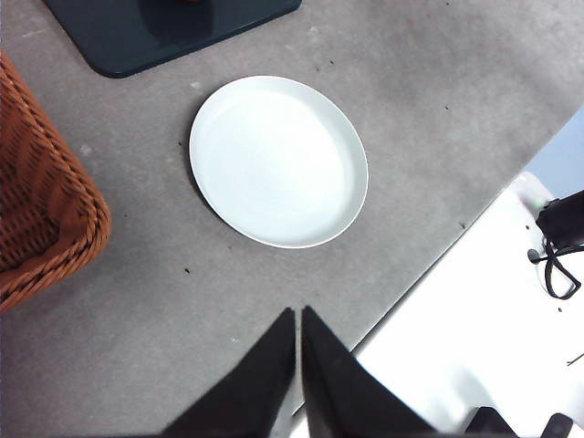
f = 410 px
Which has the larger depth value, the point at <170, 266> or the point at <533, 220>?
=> the point at <533, 220>
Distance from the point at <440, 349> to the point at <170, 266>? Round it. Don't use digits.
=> twenty-eight centimetres
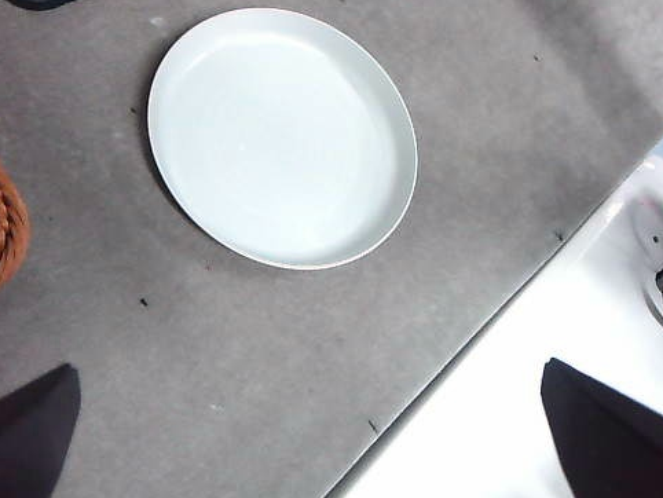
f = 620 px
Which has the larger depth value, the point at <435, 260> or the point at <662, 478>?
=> the point at <435, 260>
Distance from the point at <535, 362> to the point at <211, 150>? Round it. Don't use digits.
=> twenty-seven centimetres
